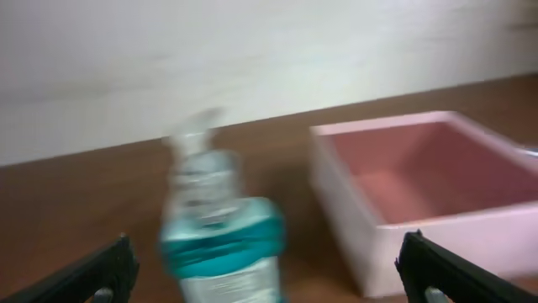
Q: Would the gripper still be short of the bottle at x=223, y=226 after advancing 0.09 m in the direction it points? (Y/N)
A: N
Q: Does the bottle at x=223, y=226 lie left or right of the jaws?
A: From what I can see, left.
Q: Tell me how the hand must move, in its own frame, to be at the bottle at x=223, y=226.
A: It's 0.027 m to the left, 0.038 m down and 0.054 m forward.
